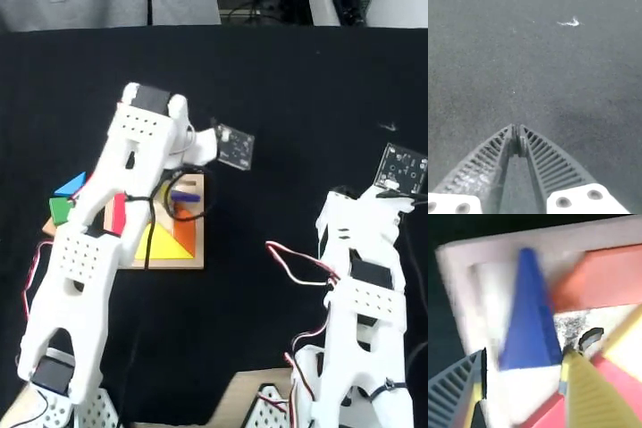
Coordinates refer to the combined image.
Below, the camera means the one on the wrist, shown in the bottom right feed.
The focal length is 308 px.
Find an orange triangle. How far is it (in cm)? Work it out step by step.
Position in the image: (624, 276)
Edge pixels: (631, 246), (639, 304)
Span in the image = √((639 - 631)² + (304 - 246)²) = 59 px
Physical span ≈ 2.6 cm
Depth = focal length × physical span / span in the image = 308 × 2.6 / 59 = 13.6 cm
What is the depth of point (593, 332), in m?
0.14
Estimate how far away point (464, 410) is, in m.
0.10
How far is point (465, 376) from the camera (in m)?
0.11
